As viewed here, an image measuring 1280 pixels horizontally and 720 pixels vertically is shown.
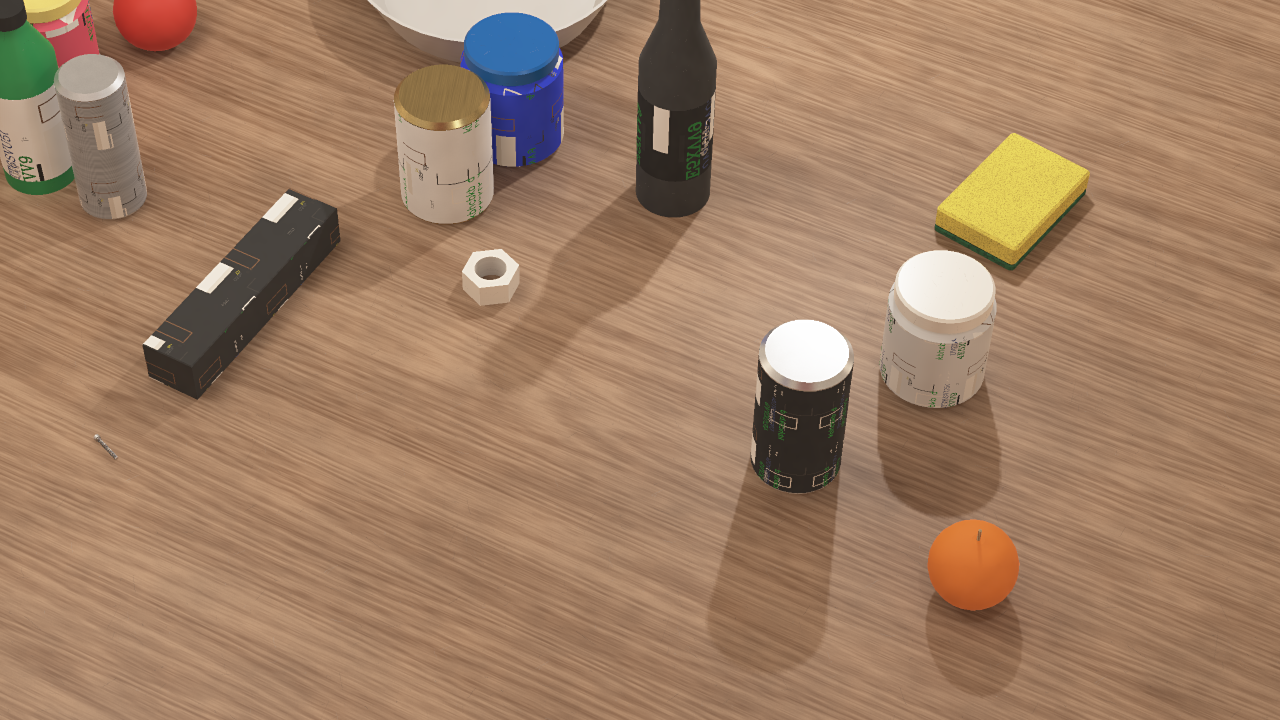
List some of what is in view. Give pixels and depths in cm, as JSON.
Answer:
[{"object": "jar", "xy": [938, 329], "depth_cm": 173.0}]

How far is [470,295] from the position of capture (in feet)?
6.109

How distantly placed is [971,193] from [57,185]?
728 millimetres

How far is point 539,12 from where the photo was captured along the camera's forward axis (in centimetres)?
208.0

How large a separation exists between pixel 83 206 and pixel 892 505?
0.684m

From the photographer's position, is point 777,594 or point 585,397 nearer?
point 777,594

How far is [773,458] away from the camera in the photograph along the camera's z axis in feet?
5.626

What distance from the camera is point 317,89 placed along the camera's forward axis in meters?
2.017

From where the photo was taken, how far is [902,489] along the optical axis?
174.5 cm

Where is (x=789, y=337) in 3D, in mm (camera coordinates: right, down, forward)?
(104, -16, 1677)

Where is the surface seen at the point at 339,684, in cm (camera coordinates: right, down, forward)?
(-20.3, 21.9, 162.6)

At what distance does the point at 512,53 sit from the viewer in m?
1.896

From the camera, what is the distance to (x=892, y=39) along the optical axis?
2071 mm

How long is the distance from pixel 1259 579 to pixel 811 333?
1.184ft

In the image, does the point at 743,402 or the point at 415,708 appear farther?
the point at 743,402

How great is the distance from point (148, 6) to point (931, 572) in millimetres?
822

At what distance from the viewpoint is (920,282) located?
5.733 feet
